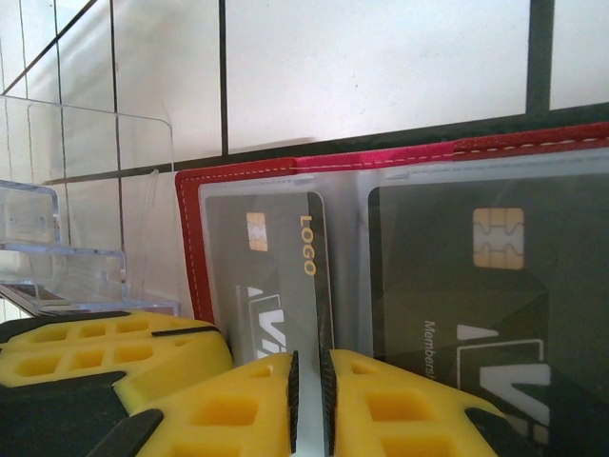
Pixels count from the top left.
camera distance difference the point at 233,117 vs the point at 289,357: 2 in
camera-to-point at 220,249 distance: 5 in
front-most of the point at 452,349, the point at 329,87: the point at 452,349
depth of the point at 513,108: 3 in
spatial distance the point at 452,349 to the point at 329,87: 3 in
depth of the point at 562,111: 3 in
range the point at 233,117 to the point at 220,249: 2 in
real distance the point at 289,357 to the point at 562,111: 3 in
